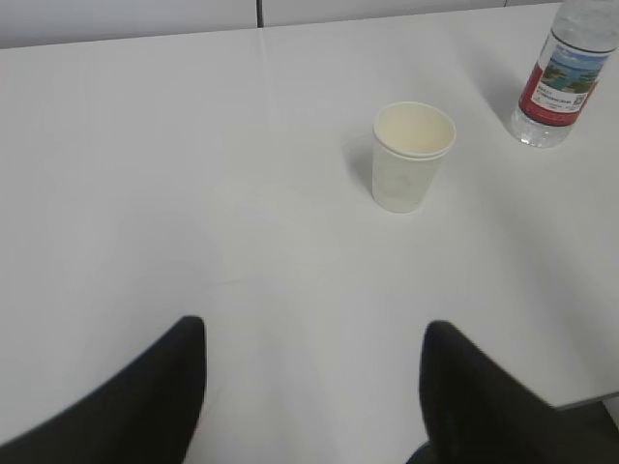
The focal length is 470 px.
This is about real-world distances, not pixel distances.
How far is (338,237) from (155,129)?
252 mm

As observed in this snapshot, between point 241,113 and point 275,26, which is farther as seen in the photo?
point 275,26

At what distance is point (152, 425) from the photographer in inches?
3.28

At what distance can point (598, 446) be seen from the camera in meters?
0.07

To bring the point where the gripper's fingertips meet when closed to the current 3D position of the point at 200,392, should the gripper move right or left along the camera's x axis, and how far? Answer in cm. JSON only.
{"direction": "left", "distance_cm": 2.8}

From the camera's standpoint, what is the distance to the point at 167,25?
68.2 centimetres

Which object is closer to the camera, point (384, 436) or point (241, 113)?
point (384, 436)

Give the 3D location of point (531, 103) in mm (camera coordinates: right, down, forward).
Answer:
(225, -114, 485)

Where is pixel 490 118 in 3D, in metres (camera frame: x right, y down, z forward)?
(0.212, -0.115, 0.559)

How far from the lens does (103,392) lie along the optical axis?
0.271ft

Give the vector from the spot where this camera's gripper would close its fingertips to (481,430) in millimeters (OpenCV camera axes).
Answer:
(28, 6, -35)

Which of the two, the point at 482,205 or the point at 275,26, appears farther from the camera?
the point at 275,26

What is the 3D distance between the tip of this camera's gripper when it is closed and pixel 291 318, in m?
0.27

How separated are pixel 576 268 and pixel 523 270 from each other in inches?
1.84

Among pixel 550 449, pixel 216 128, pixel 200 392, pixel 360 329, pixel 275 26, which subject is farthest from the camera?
pixel 275 26

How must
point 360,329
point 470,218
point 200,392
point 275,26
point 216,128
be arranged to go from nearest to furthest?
point 200,392
point 360,329
point 470,218
point 216,128
point 275,26

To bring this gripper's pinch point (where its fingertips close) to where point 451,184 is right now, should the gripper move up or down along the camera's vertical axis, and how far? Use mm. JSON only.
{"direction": "up", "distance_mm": 65}

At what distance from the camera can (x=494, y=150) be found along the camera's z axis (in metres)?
0.52

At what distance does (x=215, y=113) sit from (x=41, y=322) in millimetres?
291

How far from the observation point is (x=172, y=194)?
473mm

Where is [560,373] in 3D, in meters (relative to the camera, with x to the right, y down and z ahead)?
(0.187, 0.117, 0.357)

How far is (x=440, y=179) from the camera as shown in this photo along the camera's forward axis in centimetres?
49.1

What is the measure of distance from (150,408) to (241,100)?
0.53 meters

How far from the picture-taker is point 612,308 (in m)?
0.39

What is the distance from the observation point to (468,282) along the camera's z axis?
410 millimetres

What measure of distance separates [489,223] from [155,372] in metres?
0.42

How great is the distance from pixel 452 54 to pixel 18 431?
627mm
